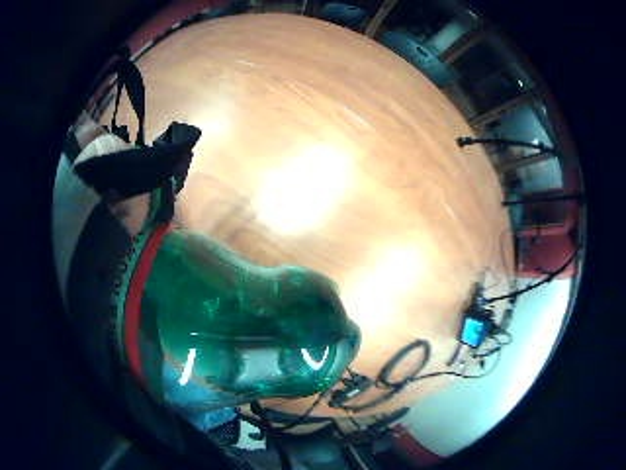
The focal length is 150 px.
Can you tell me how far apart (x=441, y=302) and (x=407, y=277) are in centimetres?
17.5

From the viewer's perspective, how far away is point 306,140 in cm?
21.0

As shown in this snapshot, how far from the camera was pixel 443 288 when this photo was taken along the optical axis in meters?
0.276

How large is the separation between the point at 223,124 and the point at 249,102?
0.060 m

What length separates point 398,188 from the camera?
0.251 metres

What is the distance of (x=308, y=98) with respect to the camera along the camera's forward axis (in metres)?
0.218

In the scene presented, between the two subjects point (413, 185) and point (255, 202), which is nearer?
point (255, 202)

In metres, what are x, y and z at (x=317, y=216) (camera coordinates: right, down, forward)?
(0.000, -0.014, 0.205)

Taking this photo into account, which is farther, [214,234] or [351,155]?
[351,155]

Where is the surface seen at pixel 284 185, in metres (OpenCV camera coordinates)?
(-0.045, -0.057, 0.196)

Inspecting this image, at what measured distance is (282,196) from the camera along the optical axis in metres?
0.194

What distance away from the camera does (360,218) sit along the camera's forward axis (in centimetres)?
22.4

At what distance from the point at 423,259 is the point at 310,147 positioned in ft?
0.983

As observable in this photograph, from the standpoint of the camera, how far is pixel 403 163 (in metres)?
0.262

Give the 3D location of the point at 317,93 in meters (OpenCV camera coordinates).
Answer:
(0.000, -0.261, 0.224)

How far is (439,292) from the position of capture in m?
0.270

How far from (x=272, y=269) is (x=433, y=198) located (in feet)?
1.177

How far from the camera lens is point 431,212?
27.4 cm

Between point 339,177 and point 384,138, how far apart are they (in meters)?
0.149

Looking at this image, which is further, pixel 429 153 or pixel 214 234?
pixel 429 153

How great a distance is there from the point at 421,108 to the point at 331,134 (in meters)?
0.389
